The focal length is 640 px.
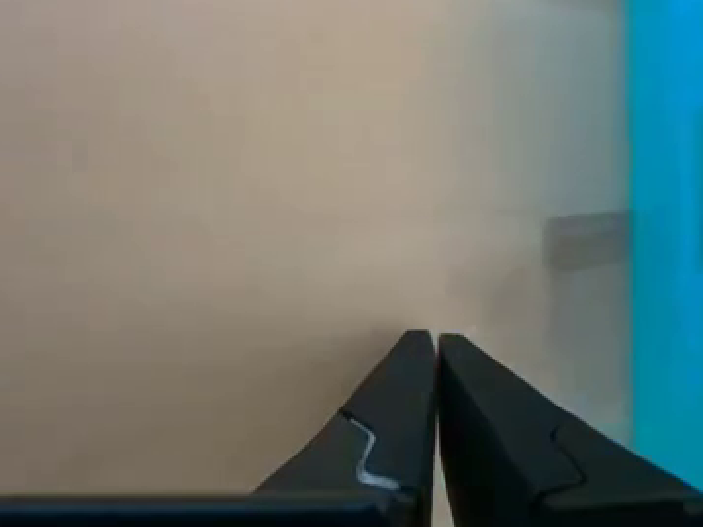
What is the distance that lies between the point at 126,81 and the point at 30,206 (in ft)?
0.069

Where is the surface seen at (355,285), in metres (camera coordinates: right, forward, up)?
(0.001, 0.108, -0.004)

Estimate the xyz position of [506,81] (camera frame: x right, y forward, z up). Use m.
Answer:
(0.031, 0.124, 0.036)

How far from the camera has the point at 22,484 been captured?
83 millimetres

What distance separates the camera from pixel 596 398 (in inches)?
5.63

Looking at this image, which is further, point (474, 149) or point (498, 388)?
point (474, 149)

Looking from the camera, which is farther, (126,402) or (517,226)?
(517,226)

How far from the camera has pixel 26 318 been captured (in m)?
0.082

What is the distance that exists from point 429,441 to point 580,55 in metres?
0.100

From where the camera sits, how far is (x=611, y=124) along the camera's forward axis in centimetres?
14.1

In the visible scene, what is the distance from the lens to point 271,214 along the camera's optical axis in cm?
9.9

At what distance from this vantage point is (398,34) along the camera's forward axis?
11.0 cm

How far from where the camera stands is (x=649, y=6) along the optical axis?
5.47 inches

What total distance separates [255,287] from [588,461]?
55 mm

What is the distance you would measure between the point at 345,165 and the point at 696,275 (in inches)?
3.44

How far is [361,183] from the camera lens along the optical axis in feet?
0.353

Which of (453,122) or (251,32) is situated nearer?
(251,32)

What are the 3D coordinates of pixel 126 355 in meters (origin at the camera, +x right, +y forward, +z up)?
(-0.031, 0.089, -0.013)

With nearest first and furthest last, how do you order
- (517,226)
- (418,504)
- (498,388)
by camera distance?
(418,504)
(498,388)
(517,226)

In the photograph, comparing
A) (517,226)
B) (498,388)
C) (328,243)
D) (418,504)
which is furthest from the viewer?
(517,226)

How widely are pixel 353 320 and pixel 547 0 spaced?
7.8 centimetres

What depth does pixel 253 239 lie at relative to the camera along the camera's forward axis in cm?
9.8

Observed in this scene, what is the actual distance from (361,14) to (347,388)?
6.3 cm
